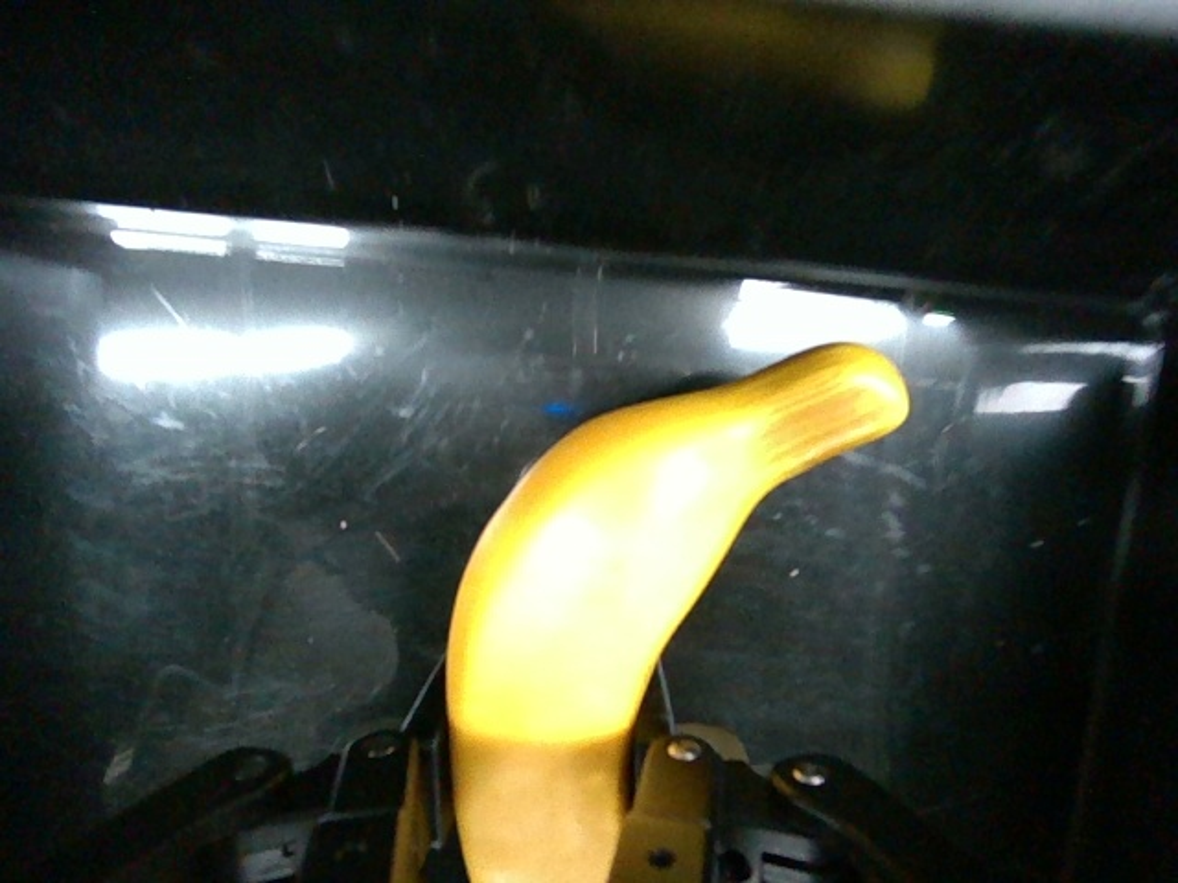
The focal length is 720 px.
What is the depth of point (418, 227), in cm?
15.1
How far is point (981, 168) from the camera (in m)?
0.106
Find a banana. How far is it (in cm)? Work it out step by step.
Pixel: (608, 541)
Edges: (460, 835), (762, 370)
Size in pixels = √((762 − 460)² + (835 − 370)²) = 554 px
True size ≈ 9.2 cm
Depth = focal length × true size ÷ size in pixels = 720 × 9.2 ÷ 554 = 12.0 cm
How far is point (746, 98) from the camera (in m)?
0.092
